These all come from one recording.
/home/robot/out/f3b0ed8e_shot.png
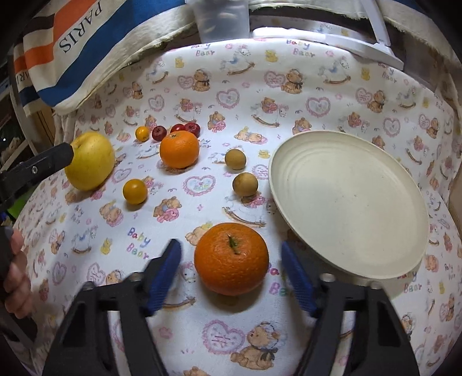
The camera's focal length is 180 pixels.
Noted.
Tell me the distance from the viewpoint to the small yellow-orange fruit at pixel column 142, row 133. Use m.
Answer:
0.272 m
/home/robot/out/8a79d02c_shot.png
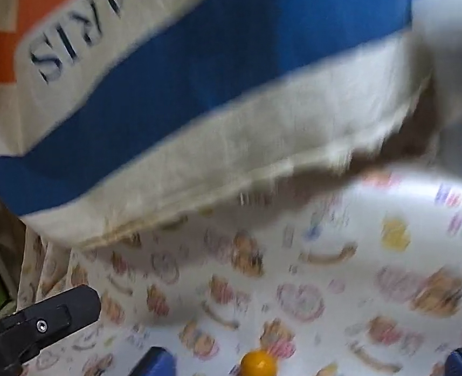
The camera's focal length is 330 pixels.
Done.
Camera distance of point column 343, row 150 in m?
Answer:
0.153 m
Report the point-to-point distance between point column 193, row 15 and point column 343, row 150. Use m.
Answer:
0.106 m
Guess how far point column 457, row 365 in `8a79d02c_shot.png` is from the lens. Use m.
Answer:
0.076 m
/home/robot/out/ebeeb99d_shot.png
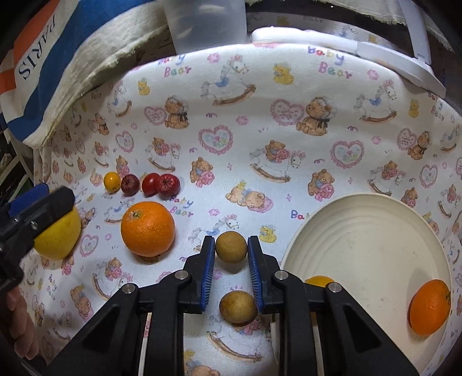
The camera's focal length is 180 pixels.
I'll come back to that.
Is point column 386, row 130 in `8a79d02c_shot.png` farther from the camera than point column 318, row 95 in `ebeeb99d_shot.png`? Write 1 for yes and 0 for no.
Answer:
1
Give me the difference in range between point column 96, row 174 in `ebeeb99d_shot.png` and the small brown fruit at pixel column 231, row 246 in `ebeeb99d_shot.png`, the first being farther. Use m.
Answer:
0.128 m
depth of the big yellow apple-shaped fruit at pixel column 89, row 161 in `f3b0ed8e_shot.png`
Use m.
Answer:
0.174 m
